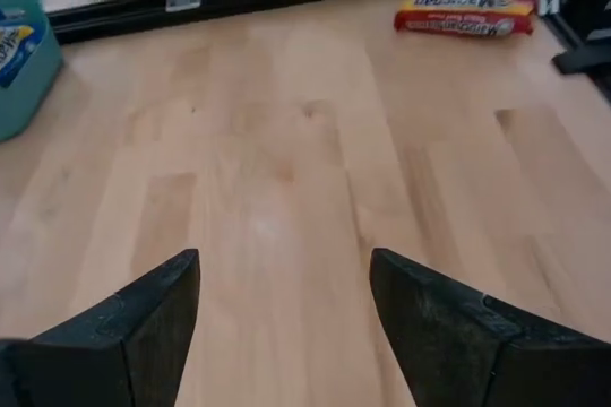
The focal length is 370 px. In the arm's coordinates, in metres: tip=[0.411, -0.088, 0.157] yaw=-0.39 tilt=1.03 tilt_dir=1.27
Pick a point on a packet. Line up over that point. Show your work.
Packet: pixel (459, 17)
Where the gripper would land: (309, 389)
Gap right in the picture ≈ 0.191 m
Gap up in the picture ≈ 0.345 m
Picture right, in the arm's axes = (cos(yaw), sin(yaw)) = (cos(-0.39), sin(-0.39)) = (0.925, -0.380)
Picture up, in the arm's axes = (-sin(yaw), cos(yaw)) = (0.380, 0.925)
Move = gap right · picture right + gap up · picture up = 0.191 · (0.925, -0.380) + 0.345 · (0.380, 0.925) = (0.308, 0.247) m
Target = tip + move = (0.411, -0.088) + (0.308, 0.247) = (0.719, 0.159) m
Length of the move = √(0.308² + 0.247²) = 0.395 m
Lined up before the move (within 0.02 m)? 0.395 ≥ 0.02, so no
